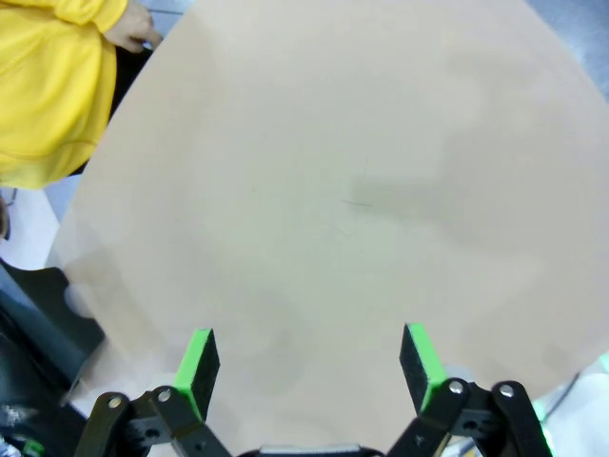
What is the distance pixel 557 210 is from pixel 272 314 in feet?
1.024

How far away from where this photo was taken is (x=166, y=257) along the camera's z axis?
41.5 centimetres

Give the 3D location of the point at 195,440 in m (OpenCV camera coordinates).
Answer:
(-0.027, 0.052, 0.074)

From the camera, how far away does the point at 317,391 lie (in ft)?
1.252

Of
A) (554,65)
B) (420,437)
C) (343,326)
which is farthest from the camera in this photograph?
(343,326)

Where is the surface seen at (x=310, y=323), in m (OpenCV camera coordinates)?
(0.007, 0.095, 0.363)

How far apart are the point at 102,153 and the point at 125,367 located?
0.358 m

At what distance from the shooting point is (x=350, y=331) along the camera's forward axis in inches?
13.74

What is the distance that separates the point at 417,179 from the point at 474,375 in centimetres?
21.2

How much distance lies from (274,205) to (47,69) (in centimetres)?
46.1

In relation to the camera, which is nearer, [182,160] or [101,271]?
[182,160]

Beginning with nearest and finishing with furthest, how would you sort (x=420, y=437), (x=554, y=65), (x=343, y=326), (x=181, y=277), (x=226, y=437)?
(x=420, y=437), (x=554, y=65), (x=343, y=326), (x=181, y=277), (x=226, y=437)

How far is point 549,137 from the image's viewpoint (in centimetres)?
24.2

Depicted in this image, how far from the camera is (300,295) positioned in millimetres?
360

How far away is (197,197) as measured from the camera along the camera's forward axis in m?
0.378

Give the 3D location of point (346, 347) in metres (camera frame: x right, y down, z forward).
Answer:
(0.045, 0.121, 0.355)

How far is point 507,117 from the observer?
0.830 ft

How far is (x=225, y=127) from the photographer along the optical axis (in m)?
0.347

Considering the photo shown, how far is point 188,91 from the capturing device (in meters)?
0.353

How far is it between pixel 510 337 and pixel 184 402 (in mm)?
320

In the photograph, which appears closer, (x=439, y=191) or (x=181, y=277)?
(x=439, y=191)

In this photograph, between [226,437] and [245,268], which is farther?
[226,437]

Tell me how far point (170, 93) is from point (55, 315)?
40.3cm
